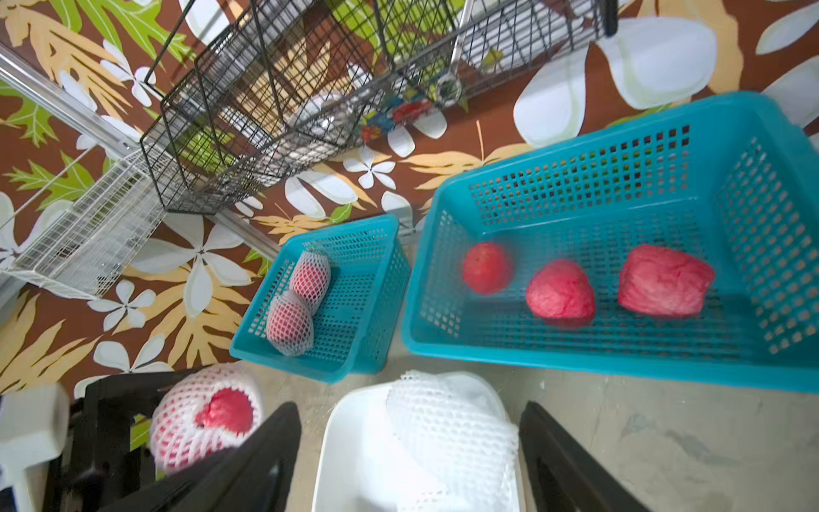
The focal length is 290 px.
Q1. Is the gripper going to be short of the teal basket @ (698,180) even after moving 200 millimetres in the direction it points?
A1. yes

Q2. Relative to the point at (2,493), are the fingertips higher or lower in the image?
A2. higher

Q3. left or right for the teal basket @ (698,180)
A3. right

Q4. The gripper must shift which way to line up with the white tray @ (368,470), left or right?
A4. left

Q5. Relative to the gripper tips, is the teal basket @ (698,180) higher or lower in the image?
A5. higher

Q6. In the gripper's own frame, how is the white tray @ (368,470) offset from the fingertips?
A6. 56 millimetres left, 332 millimetres down and 166 millimetres forward

